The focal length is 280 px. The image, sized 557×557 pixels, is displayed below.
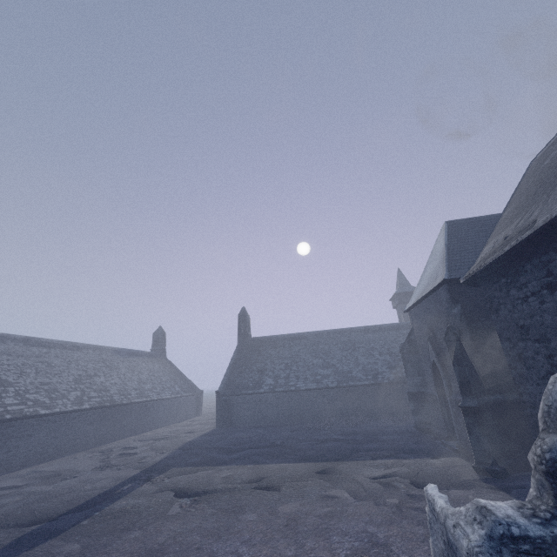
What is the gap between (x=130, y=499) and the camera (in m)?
10.5

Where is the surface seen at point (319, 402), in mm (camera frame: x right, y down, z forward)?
(3815, 11446, 25703)

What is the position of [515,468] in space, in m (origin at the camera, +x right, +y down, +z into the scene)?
(8.66, 6.95, 10.17)

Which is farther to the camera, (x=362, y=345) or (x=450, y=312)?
(x=362, y=345)

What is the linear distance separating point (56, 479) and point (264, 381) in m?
17.0

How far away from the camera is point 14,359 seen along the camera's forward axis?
21.2 meters

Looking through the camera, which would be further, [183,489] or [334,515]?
[183,489]

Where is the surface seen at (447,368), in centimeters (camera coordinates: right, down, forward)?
(849, 452, 1397)

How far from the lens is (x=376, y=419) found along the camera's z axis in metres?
23.9

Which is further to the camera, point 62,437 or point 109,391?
point 109,391

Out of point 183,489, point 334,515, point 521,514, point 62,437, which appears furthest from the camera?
point 62,437

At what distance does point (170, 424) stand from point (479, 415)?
104ft

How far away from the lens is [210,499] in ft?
32.9

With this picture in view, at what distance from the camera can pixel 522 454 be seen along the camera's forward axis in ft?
34.0

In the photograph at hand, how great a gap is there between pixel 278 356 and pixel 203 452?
14927 millimetres

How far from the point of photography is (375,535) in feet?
22.8

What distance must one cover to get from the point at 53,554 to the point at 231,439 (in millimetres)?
14030

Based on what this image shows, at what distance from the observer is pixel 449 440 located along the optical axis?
566 inches

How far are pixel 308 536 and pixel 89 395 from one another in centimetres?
2333

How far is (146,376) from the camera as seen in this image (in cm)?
3331

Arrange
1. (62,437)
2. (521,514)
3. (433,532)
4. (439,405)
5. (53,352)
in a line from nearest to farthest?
(521,514) < (433,532) < (439,405) < (62,437) < (53,352)

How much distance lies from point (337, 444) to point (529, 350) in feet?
38.3

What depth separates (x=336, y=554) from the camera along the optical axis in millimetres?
6336
